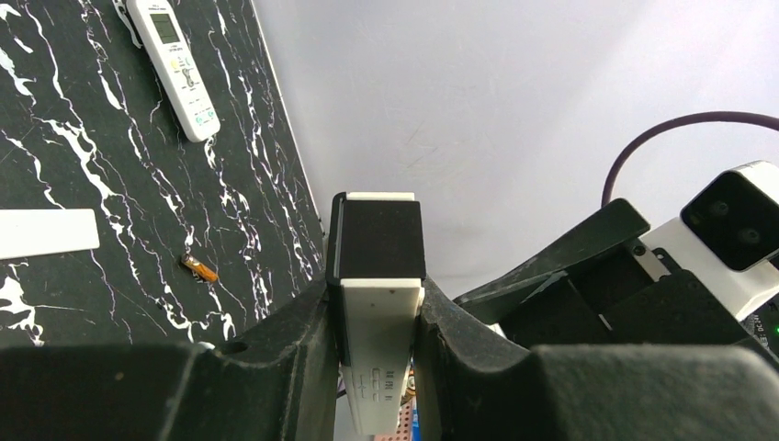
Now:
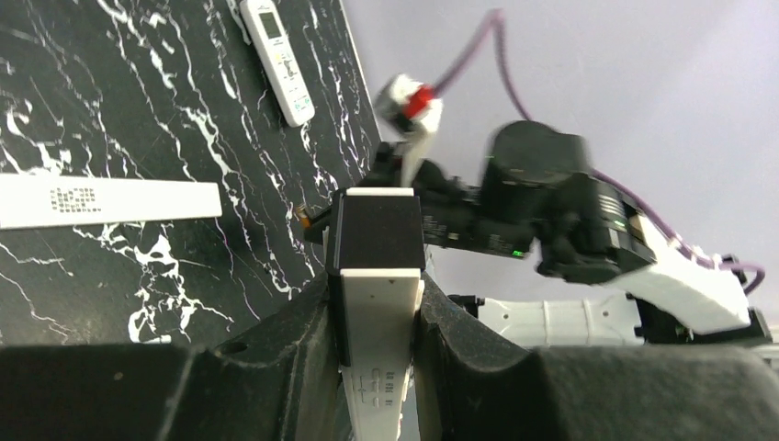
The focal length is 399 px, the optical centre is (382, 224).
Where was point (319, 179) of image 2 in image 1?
[226, 199]
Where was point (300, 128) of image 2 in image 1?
[204, 143]
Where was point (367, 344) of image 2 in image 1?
on the gripper
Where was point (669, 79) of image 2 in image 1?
[568, 106]
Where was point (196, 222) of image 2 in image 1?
[62, 258]
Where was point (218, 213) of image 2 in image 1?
[94, 245]
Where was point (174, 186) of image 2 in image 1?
[33, 215]
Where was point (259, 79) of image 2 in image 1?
[152, 88]
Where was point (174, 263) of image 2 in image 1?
[29, 310]
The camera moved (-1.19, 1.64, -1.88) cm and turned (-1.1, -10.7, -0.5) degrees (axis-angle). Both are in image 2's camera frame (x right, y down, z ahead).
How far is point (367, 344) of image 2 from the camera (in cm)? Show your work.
In image 1: it moves with the camera, so can't triangulate
Depth: about 11.4 cm
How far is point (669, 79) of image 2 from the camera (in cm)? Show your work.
In image 1: (568, 106)
Lens distortion: small
With the camera's turn undone = (568, 106) rotated by (1.1, 10.7, 0.5) degrees = (672, 85)
Parallax in y = 85 - 79 = 6 px, too small to triangulate
Depth: about 60.4 cm
